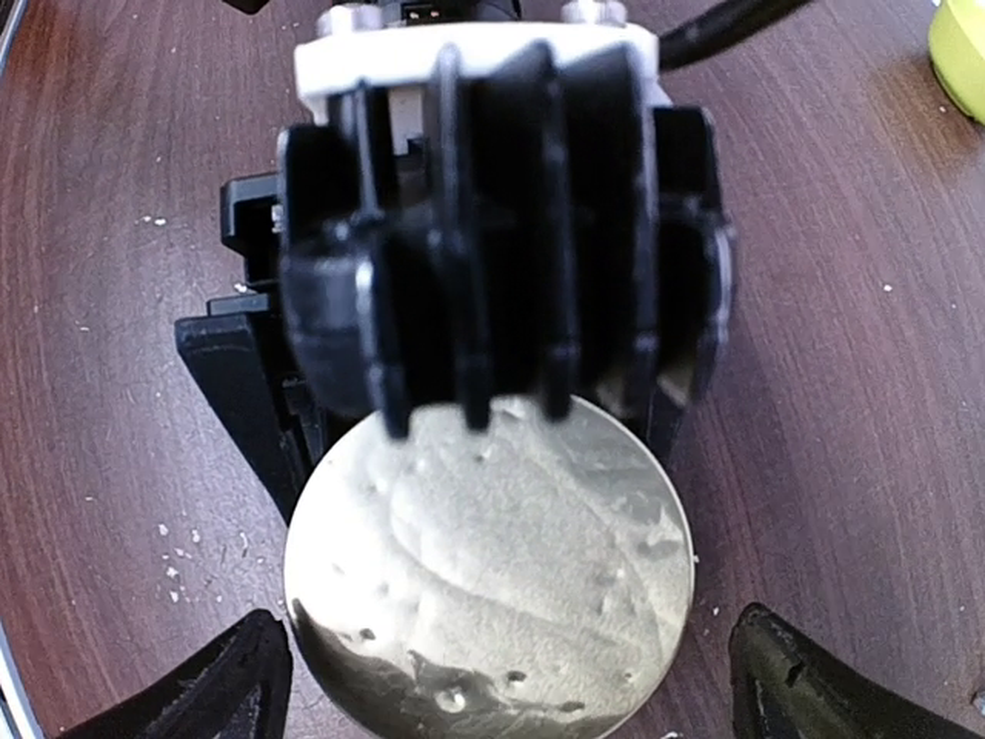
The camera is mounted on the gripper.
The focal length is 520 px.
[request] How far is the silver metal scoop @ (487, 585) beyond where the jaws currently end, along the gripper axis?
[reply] Around 5 mm to go.
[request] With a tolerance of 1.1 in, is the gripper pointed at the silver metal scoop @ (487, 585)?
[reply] yes
